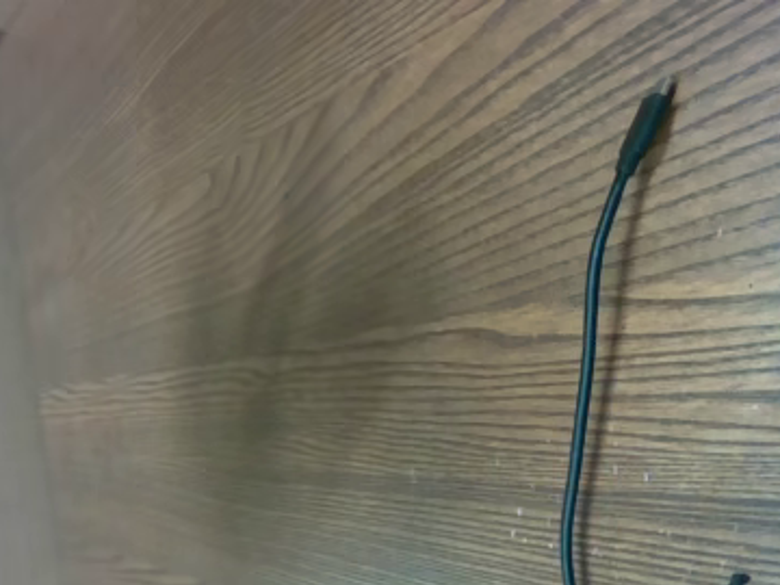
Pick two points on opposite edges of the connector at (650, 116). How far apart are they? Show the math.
Physical span: about 3.6 cm
Edges: (620, 176), (670, 77)
Apparent span = sqrt((670 - 620)^2 + (176 - 77)^2) = 111 px
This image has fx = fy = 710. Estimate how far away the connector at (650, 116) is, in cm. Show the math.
Depth = focal length * physical span / apparent span = 710 * 3.6 / 111 = 23.0 cm
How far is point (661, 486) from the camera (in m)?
0.248
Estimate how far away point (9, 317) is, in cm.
78.9
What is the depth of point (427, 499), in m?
0.336
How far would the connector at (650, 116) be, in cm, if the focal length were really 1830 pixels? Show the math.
Depth = focal length * physical span / apparent span = 1830 * 3.6 / 111 = 59.4 cm
